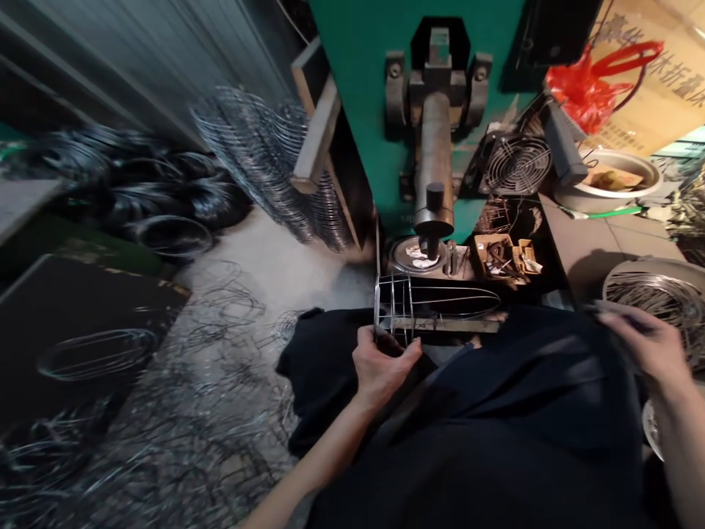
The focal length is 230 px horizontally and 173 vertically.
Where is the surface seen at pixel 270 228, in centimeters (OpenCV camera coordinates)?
(-39.6, -25.2, 139.8)

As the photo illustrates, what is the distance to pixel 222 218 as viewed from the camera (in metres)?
1.36

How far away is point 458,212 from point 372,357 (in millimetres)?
625

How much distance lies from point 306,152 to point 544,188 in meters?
0.81

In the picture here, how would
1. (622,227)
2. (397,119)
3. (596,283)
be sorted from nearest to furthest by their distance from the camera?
(397,119), (596,283), (622,227)

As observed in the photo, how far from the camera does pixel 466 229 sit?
0.77 metres

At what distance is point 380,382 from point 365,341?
7.0 centimetres

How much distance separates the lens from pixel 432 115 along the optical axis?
29.5 cm

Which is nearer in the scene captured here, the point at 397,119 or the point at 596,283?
the point at 397,119

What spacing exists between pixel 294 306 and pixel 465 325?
29.20 inches

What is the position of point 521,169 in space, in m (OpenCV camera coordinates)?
(0.347, -0.269, 0.402)

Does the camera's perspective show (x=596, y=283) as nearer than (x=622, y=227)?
Yes

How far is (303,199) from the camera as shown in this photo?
0.96 meters

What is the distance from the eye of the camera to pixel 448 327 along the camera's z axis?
30.55 inches

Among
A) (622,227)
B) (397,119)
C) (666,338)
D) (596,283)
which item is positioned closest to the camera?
(666,338)

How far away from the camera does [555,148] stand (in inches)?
10.22

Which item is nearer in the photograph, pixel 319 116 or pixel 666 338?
pixel 666 338

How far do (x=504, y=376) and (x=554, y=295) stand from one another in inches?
18.49

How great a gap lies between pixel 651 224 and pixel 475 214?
0.64m

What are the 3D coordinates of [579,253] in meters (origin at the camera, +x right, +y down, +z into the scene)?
(0.698, -0.046, 0.548)

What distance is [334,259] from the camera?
47.52 inches

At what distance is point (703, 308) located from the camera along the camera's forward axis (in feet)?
1.20

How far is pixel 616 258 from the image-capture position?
20.31 inches
